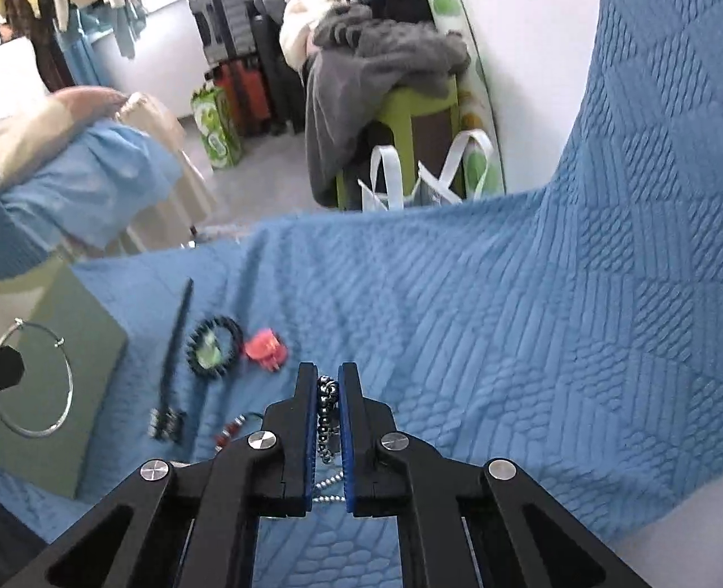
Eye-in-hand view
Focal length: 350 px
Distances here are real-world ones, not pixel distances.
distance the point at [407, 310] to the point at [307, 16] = 1.091 m.
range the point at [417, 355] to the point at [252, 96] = 1.603 m.
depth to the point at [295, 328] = 0.279 m.
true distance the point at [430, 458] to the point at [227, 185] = 1.427 m.
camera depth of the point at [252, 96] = 1.397 m.
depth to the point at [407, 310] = 0.285 m.
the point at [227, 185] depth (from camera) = 1.294 m.
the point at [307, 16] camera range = 0.852 m.
